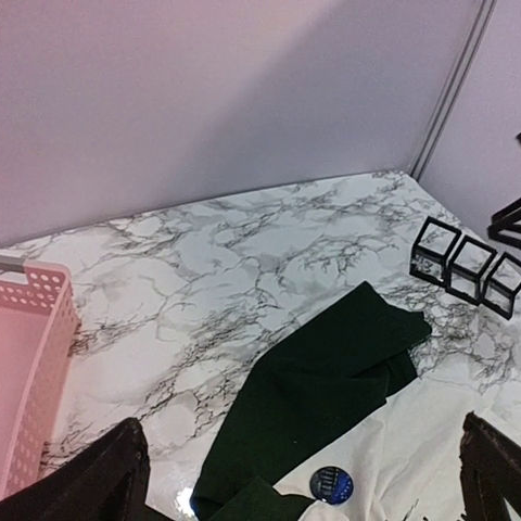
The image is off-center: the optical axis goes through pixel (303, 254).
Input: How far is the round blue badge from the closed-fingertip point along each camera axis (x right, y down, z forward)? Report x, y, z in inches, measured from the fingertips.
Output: (1.1, 6.9, 9.0)
